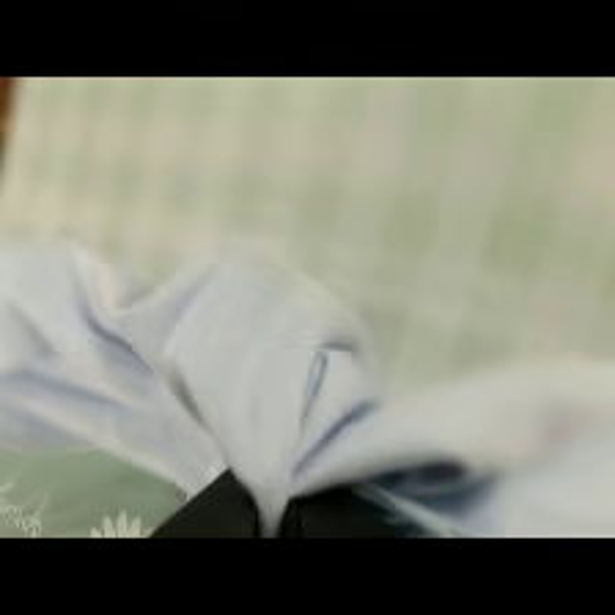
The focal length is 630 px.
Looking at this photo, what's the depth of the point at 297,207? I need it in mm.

Roughly 499 millimeters.

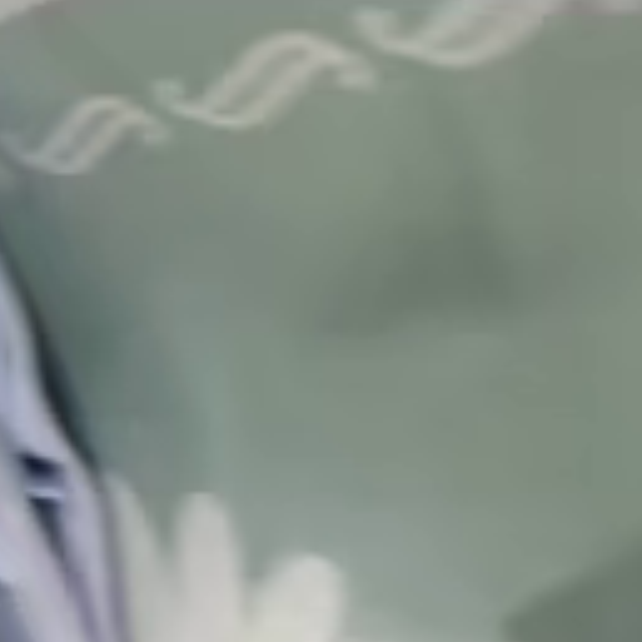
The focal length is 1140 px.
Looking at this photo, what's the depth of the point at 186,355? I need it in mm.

Roughly 191 millimeters.

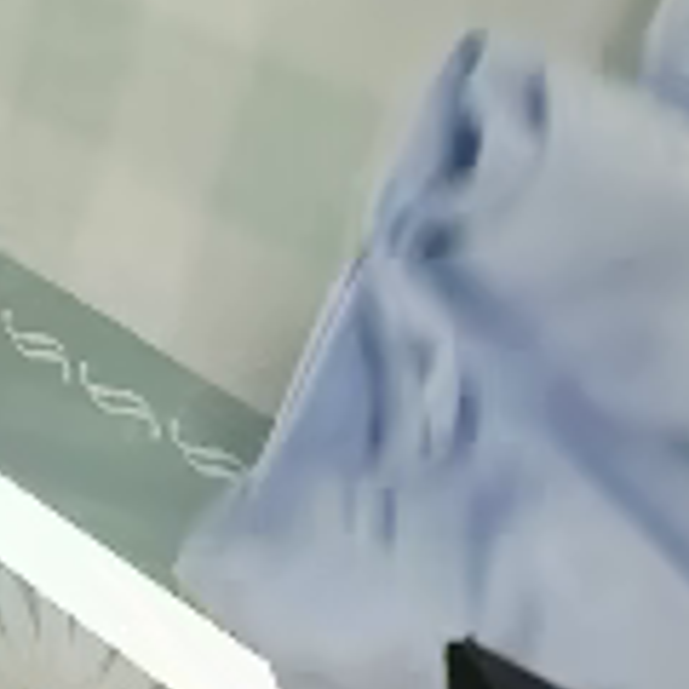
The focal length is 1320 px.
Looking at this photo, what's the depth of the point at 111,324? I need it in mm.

Roughly 350 millimeters.

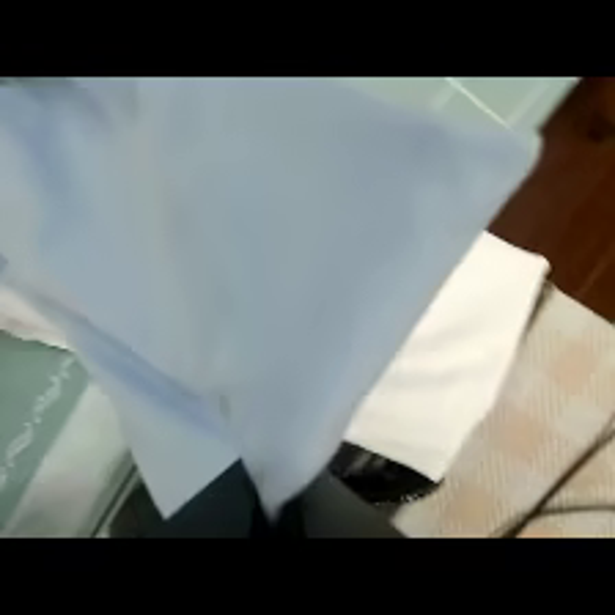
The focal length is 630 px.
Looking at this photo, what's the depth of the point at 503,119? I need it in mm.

Roughly 455 millimeters.

